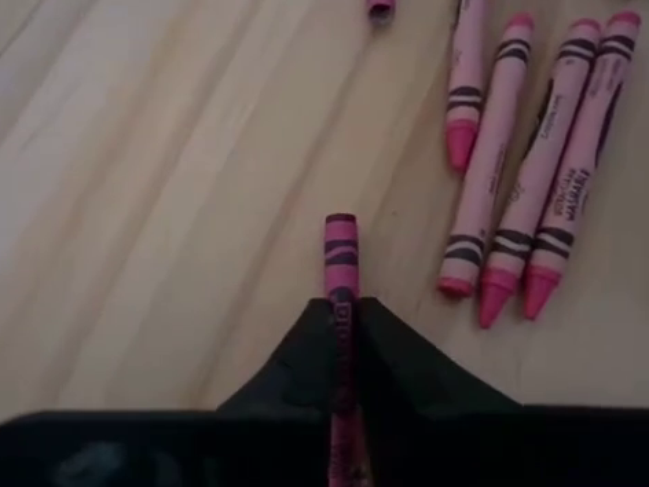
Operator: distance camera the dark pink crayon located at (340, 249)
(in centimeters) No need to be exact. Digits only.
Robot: 9
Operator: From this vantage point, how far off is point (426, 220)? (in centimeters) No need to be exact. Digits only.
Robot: 10
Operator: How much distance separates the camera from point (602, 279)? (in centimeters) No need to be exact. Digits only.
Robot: 9
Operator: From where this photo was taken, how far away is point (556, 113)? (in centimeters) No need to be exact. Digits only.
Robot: 10
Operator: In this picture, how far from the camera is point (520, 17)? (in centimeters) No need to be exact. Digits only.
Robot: 10
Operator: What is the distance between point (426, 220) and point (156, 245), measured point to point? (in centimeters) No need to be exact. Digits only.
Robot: 6
